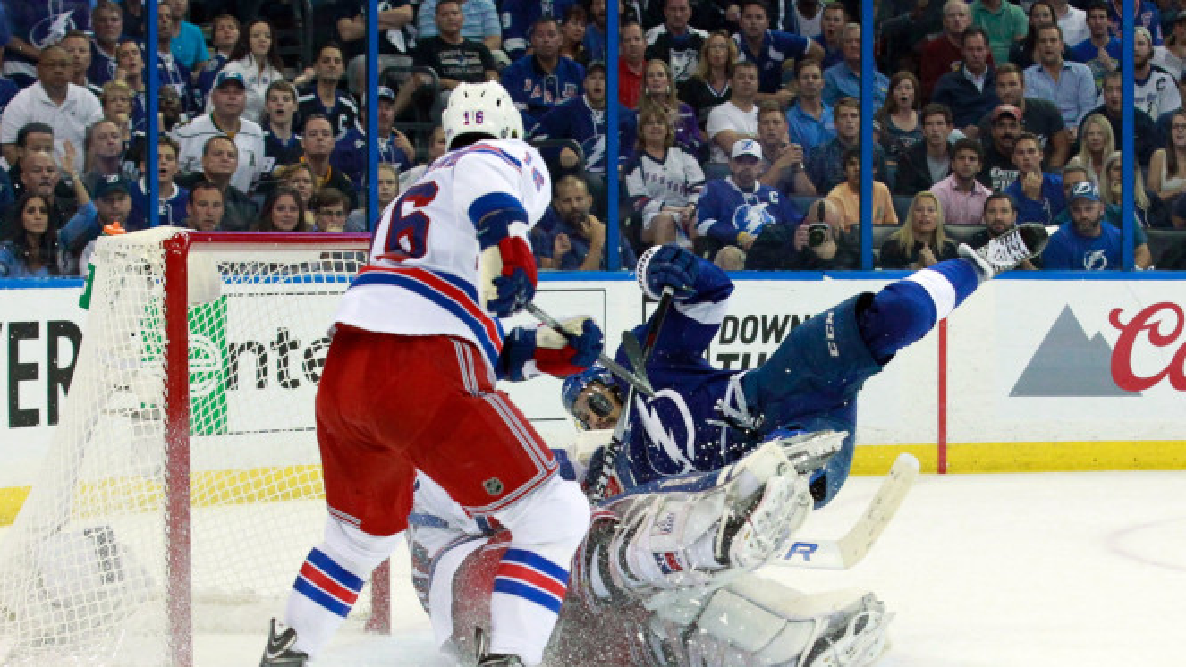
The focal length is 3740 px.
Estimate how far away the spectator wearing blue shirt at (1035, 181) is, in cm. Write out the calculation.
Edges: (1018, 137), (1056, 223)
Actual size: about 35.9 cm
Size in pixels = sqrt((1056 - 1018)^2 + (223 - 137)^2) = 94 px
Distance = focal length * actual size / size in pixels = 3740 * 35.9 / 94 = 1428.4 cm
